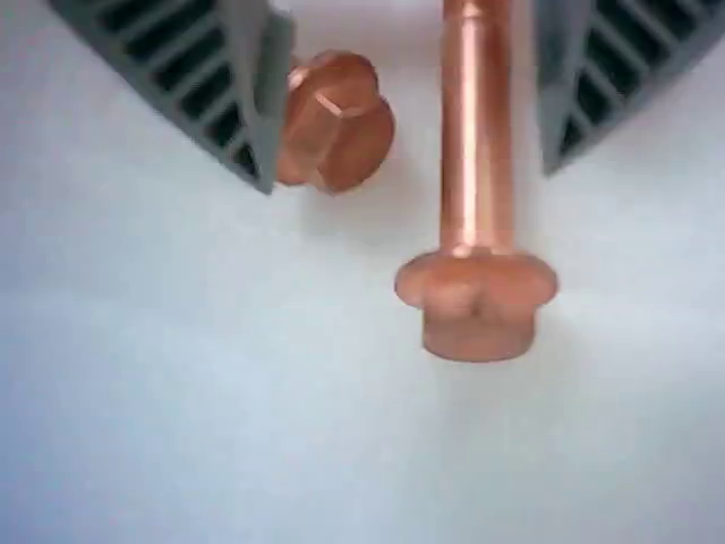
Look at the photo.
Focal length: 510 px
Taking depth into account, the white sheet at pixel x=205, y=407 and the spot at x=677, y=495 are 18.2 centimeters apart.
Measured from the camera, the white sheet at pixel x=205, y=407 is 18.0 centimeters away.
Comparing how far the spot at x=221, y=204 and the spot at x=677, y=495 are from the camera, the nearer is the spot at x=221, y=204.
Comparing the spot at x=423, y=74 and the spot at x=556, y=462, the smaller distance from the camera belongs to the spot at x=423, y=74.
From where the picture was taken, the spot at x=33, y=496 is about 18.6 centimeters away.
